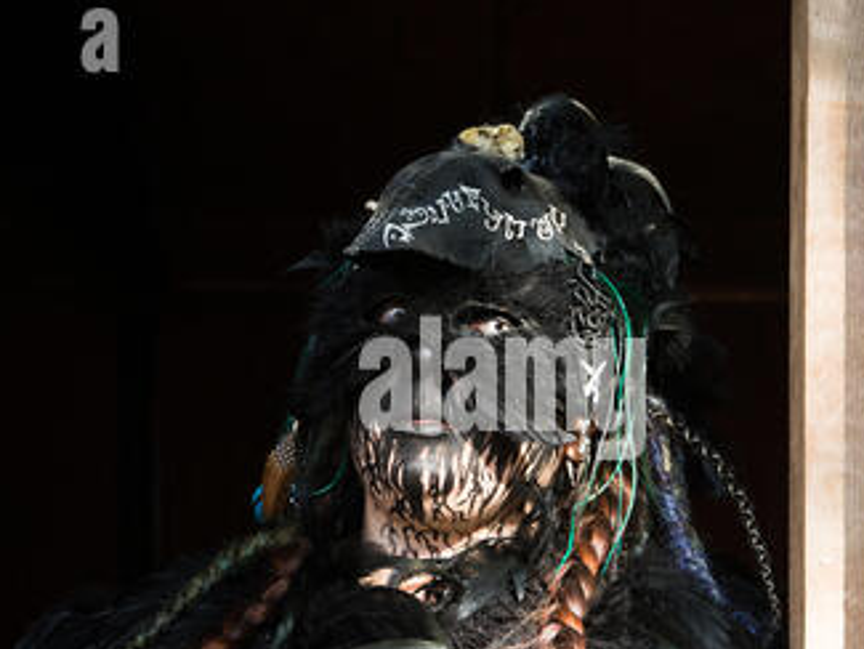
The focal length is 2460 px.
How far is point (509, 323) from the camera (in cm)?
148.3
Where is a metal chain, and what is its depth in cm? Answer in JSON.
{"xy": [740, 509], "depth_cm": 152.7}
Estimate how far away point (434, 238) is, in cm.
146.0
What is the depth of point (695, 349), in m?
1.605
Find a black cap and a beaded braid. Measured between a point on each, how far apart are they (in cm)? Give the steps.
Black cap: at (477, 216), depth ≈ 147.2 cm
Beaded braid: at (570, 634), depth ≈ 145.0 cm
Difference across the image ≈ 25.3 cm
Depth difference = 147.2 − 145.0 = 2.2 cm
Straight-line distance = √(difference across the image² + depth difference²) = √(25.3² + 2.2²) = 25.4 cm
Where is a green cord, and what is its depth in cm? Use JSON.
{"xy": [620, 461], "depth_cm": 151.6}
